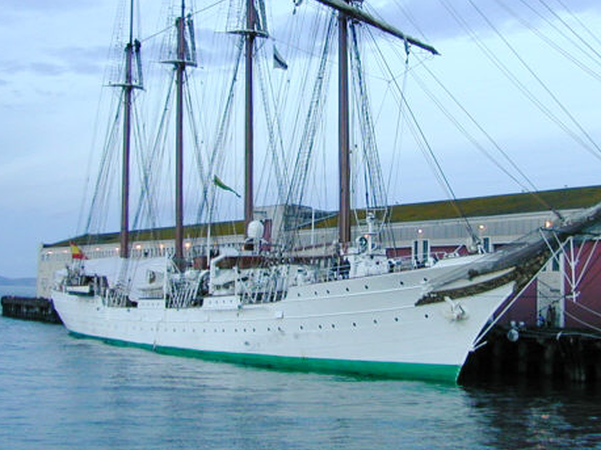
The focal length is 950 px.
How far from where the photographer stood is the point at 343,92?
3563 centimetres

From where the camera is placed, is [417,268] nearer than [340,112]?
Yes

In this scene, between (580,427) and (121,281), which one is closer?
(580,427)

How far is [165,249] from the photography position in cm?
6474

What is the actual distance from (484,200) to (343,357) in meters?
22.2

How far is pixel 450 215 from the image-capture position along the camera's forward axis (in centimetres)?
4618

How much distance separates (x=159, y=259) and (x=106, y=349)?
294 inches

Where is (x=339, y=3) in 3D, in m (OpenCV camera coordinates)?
(1.48, -8.52, 36.05)

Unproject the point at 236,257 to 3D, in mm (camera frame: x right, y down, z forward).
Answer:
(-2609, 1346, 39476)

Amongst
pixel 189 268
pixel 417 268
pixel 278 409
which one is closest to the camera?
pixel 278 409

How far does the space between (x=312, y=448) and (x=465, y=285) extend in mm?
10342

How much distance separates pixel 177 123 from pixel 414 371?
27.4 m

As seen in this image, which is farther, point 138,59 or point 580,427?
point 138,59

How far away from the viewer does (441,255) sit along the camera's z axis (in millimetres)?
41602

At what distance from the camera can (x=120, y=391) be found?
96.2 feet

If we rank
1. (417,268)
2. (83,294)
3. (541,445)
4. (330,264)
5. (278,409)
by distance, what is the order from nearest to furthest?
(541,445), (278,409), (417,268), (330,264), (83,294)

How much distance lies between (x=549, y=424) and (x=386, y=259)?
9.60m

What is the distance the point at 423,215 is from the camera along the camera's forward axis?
162 feet

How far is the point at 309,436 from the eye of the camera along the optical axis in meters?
20.9

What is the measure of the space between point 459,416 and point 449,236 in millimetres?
20525

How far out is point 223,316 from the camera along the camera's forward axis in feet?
123

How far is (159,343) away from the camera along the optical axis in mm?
43509

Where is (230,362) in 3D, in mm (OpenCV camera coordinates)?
(-2735, 5408, 37754)
